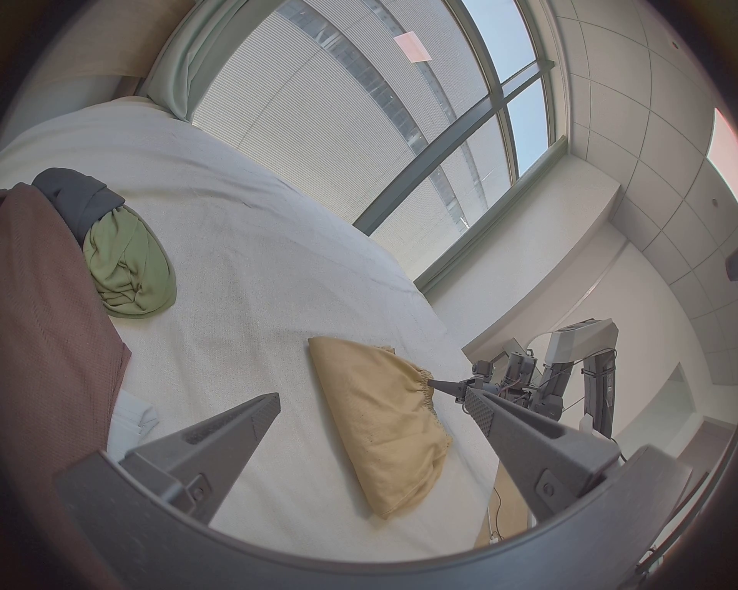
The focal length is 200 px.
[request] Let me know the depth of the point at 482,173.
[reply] roughly 1550 mm
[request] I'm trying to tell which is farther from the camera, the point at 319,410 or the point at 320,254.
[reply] the point at 320,254
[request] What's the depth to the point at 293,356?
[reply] roughly 256 mm
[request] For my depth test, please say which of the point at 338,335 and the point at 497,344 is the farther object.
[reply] the point at 497,344
